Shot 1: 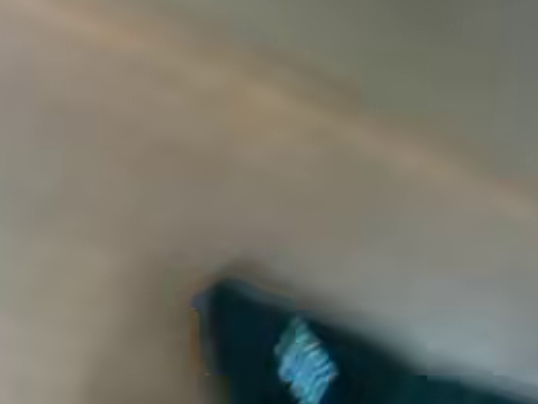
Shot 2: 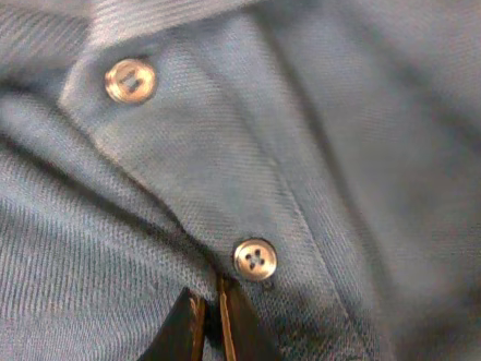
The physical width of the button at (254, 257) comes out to 0.5 inches.
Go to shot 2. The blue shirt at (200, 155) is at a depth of 4.2 inches.
